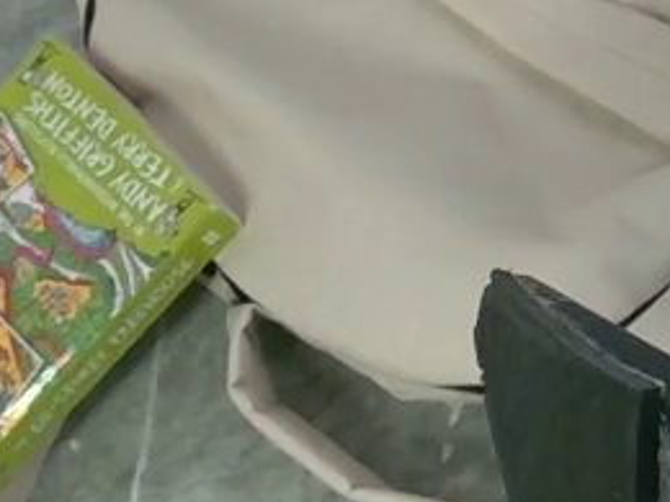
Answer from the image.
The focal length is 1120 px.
<question>Where along the depth axis is the surface at (155, 248), counting from the camera, in m? A rough figure will do. Format: JSON</question>
<answer>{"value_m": 0.43}</answer>
<question>Quick one: depth of the surface at (519, 37), in m? A rough figure will do. Format: JSON</question>
<answer>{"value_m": 0.45}</answer>
<question>Is distance camera to the surface at (545, 52) smaller than 0.35 m? Format: JSON</question>
<answer>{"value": false}</answer>
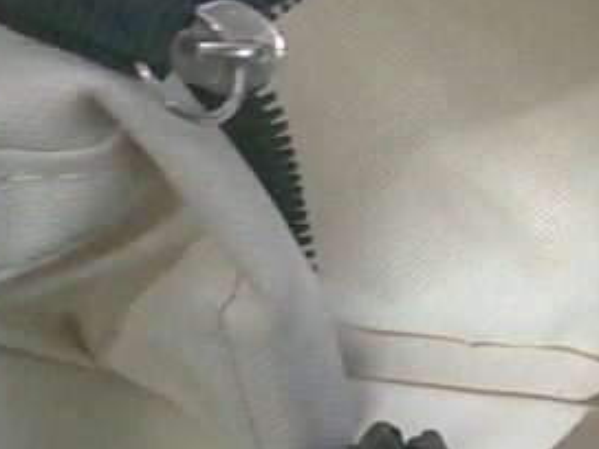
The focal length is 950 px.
<question>Where along the depth axis is the surface at (553, 430), counting from the camera, in m? A rough figure will do. Format: JSON</question>
<answer>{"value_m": 0.19}</answer>
<question>Quick one: depth of the surface at (529, 146), in m? A rough figure will do. Format: JSON</question>
<answer>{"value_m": 0.19}</answer>
<question>Is distance camera to the surface at (551, 326) smaller than 0.09 m? Format: JSON</question>
<answer>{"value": false}</answer>
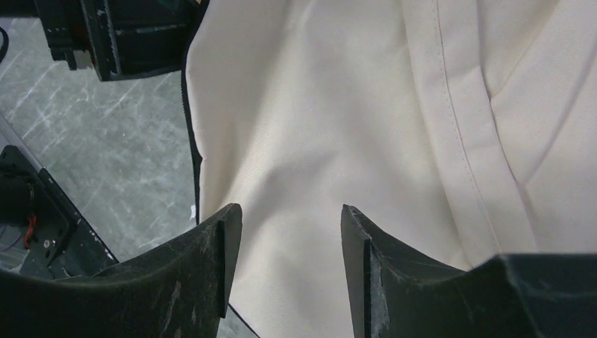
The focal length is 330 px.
<question>Where along the depth axis is the surface at (56, 267), counting from the camera, in m? A rough figure will do. Format: JSON</question>
<answer>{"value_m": 0.42}</answer>
<question>Quick one: depth of the surface at (471, 249), in m? A rough figure will do. Format: JSON</question>
<answer>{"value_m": 0.20}</answer>
<question>Is distance camera to the surface at (162, 282) smaller than 0.2 m? Format: JSON</question>
<answer>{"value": true}</answer>
